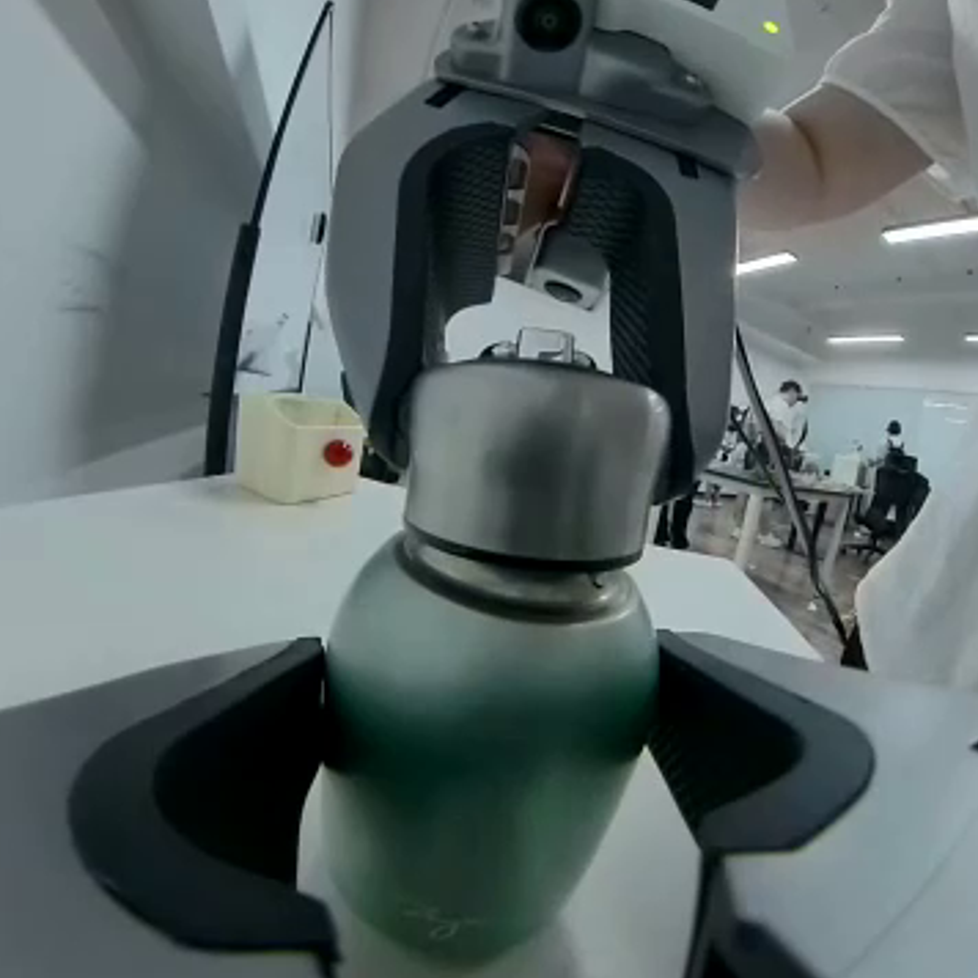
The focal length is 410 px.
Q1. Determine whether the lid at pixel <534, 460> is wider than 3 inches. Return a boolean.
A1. False

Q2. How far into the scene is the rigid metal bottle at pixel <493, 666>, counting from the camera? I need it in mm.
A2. 71 millimeters.

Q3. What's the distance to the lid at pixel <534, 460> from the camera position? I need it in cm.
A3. 7.4 centimeters.

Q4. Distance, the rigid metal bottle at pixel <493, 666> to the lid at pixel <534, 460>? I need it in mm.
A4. 39 millimeters.

